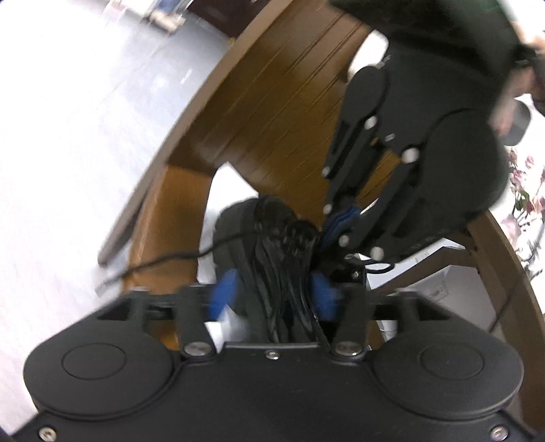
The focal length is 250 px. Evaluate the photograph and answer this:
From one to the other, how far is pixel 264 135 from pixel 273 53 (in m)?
0.12

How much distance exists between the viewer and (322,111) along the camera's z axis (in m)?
0.34

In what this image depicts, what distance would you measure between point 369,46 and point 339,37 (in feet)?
0.17

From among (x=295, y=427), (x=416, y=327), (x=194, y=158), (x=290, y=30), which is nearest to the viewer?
(x=295, y=427)

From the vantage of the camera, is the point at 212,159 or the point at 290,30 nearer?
the point at 290,30

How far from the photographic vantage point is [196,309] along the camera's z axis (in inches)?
3.23

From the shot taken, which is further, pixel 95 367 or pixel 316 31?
pixel 316 31

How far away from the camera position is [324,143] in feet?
1.25

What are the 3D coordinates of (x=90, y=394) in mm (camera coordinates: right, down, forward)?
(-40, 38, 34)

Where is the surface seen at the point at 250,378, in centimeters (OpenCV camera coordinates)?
(-0.5, 3.7, 5.0)

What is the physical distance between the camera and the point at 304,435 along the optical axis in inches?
1.35

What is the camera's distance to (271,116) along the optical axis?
33.0cm

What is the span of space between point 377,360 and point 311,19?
32.5 cm

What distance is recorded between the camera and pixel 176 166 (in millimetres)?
338

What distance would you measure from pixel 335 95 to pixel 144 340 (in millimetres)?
362

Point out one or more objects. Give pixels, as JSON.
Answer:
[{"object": "loose lace", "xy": [170, 257]}, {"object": "shoe", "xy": [238, 224]}]

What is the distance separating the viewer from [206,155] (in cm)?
34.4

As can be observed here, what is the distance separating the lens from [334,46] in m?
0.28
